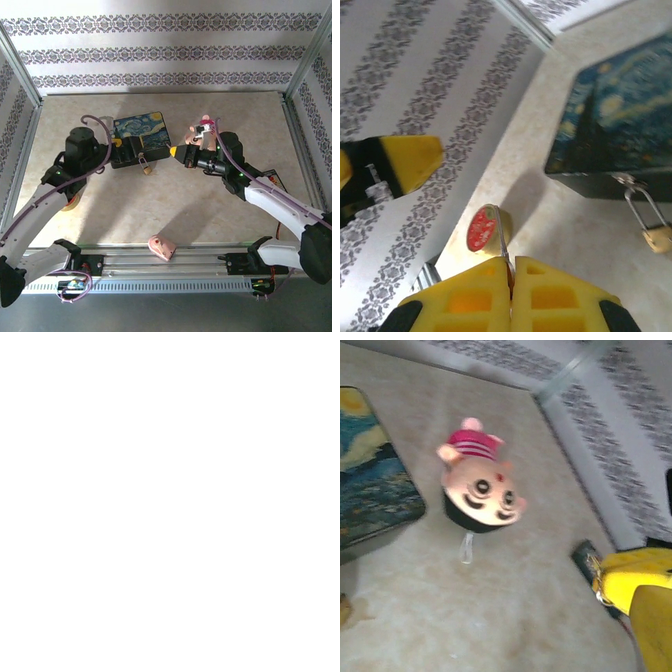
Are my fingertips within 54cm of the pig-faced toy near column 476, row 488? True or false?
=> true
